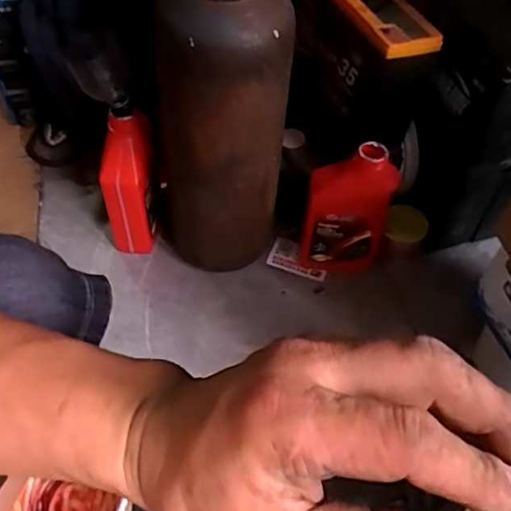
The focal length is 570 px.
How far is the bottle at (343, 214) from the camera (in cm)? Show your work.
Edge pixels: (365, 142), (345, 272)
True size ~ 17.6 cm
Apparent size = sqrt((365 - 345)**2 + (272 - 142)**2) = 132 px
Distance from the camera = focal length * true size / apparent size = 570 * 17.6 / 132 = 76.0 cm
